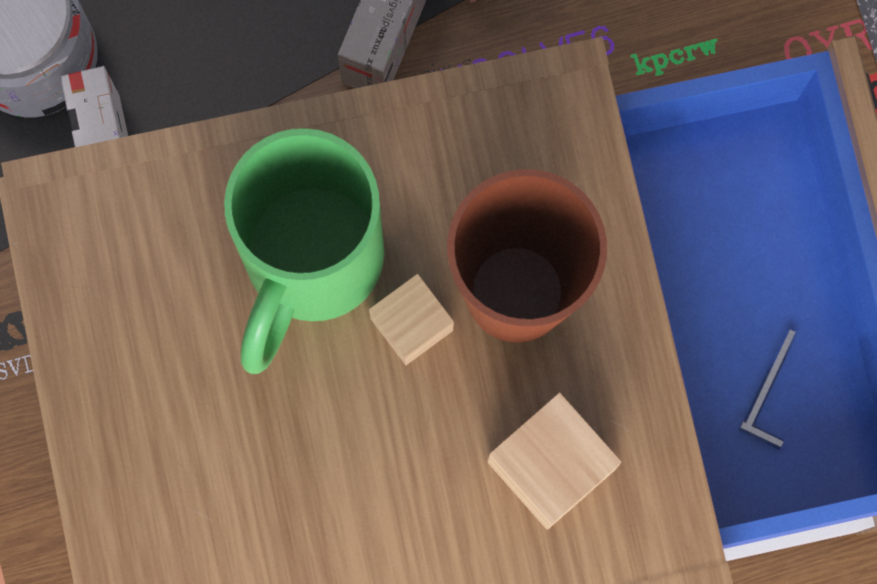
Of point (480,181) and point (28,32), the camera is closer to point (480,181).
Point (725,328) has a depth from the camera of 114.6 cm.
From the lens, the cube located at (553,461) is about 100.4 cm away.
